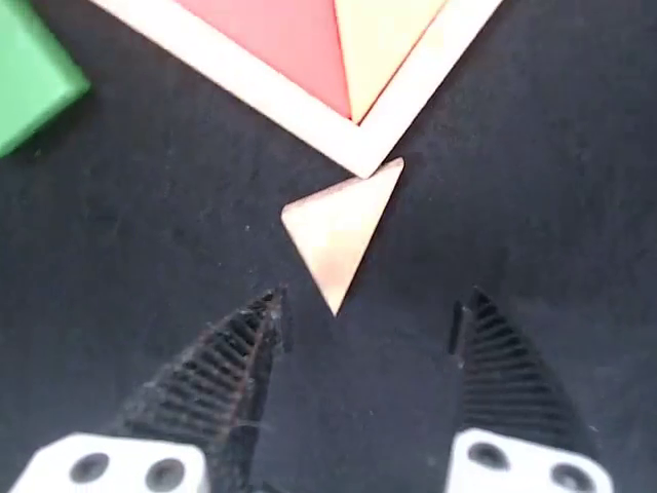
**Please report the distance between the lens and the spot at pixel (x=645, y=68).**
about 109 mm

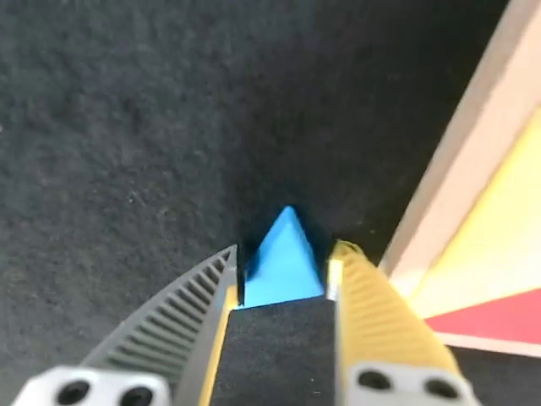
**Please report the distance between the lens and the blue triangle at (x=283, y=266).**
about 108 mm

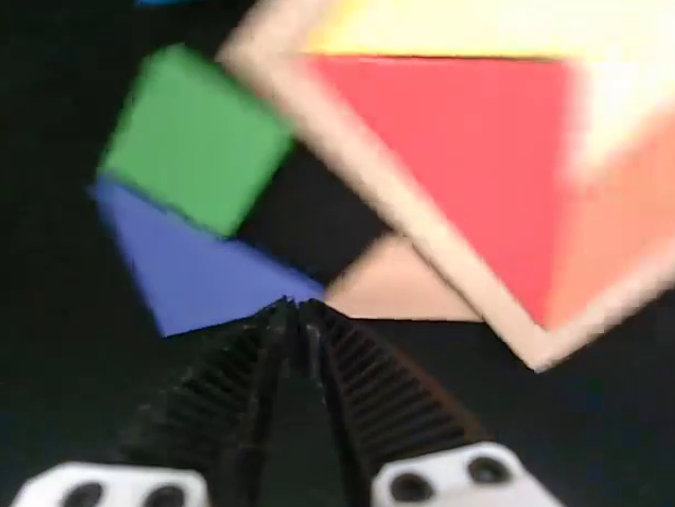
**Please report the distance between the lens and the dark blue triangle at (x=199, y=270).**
about 135 mm

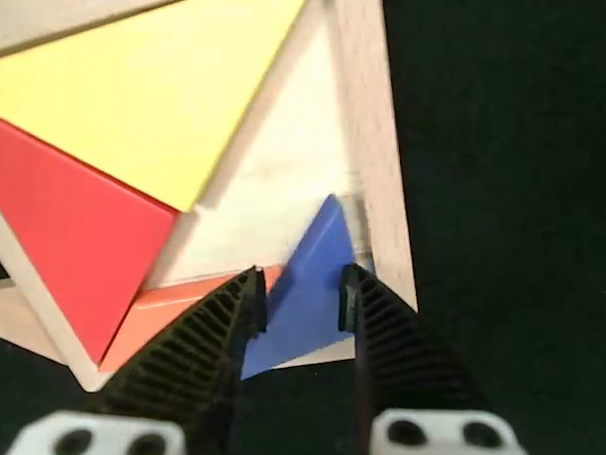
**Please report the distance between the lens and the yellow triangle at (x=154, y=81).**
about 110 mm

